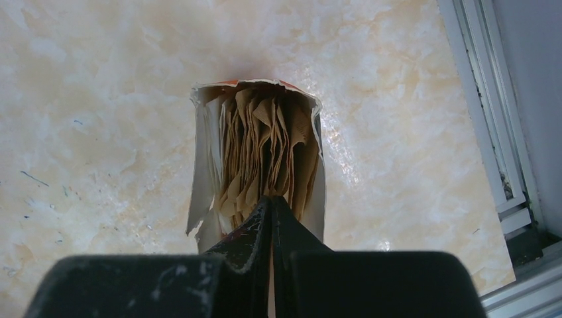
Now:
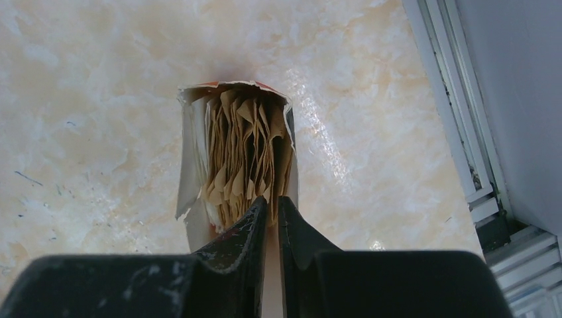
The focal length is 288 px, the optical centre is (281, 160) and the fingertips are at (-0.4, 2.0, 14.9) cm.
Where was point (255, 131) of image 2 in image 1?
[272, 135]
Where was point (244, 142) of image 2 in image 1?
[260, 148]
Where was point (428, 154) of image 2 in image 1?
[457, 160]
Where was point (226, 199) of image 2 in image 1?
[240, 210]
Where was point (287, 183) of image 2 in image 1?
[309, 194]
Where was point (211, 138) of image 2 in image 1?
[226, 143]
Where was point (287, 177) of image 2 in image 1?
[310, 189]
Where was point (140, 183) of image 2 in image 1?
[148, 185]
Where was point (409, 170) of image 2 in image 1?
[436, 177]
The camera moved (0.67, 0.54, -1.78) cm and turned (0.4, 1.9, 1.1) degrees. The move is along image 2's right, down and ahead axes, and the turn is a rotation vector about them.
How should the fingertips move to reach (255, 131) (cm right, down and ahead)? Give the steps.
Match in image 1: (272, 135)
Lens distortion: small
Without the rotation = (272, 135) rotated by (-0.4, -1.9, -1.1) degrees = (262, 137)
Disparity in x = 262 − 255 = 7 px, too small to triangulate
Depth by eye ≈ 15.6 cm
Right of the camera = (x − centre x) × depth ÷ focal length = (255 − 281) × 15.6 ÷ 288 = -1.4 cm
Down from the camera = (y − centre y) × depth ÷ focal length = (131 − 160) × 15.6 ÷ 288 = -1.6 cm
From the fingertips = (right, down, depth) − fingertips = (-1.4, -1.6, 15.6) − (-0.4, 2.0, 14.9) = (-1.0, -3.6, 0.7) cm
Between the fingers? no
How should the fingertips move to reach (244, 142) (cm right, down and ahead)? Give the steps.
Match in image 1: (260, 148)
Lens distortion: small
Without the rotation = (260, 148) rotated by (-0.4, -1.9, -1.1) degrees = (250, 150)
Disparity in y = 150 − 142 = 8 px, too small to triangulate
Depth by eye ≈ 15.8 cm
Right of the camera = (x − centre x) × depth ÷ focal length = (244 − 281) × 15.8 ÷ 288 = -2.0 cm
Down from the camera = (y − centre y) × depth ÷ focal length = (142 − 160) × 15.8 ÷ 288 = -1.0 cm
From the fingertips = (right, down, depth) − fingertips = (-2.0, -1.0, 15.8) − (-0.4, 2.0, 14.9) = (-1.6, -3.0, 0.9) cm
Between the fingers? no
